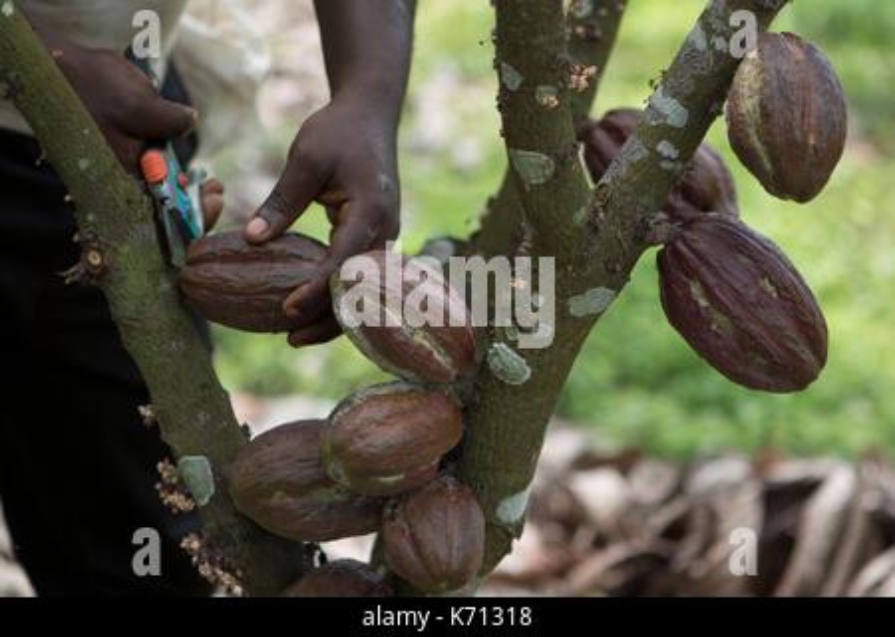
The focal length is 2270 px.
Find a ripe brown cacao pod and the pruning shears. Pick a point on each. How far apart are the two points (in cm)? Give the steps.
Ripe brown cacao pod: pixel (742, 305), depth ≈ 164.7 cm
Pruning shears: pixel (172, 186), depth ≈ 177.1 cm
Offset across the image ≈ 43.9 cm
Depth offset = 177.1 - 164.7 = 12.4 cm
Total distance = √(offset across the image² + depth offset²) = √(43.9² + 12.4²) = 45.6 cm
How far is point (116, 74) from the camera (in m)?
1.76
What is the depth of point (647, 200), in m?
1.65
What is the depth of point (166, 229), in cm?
175.3
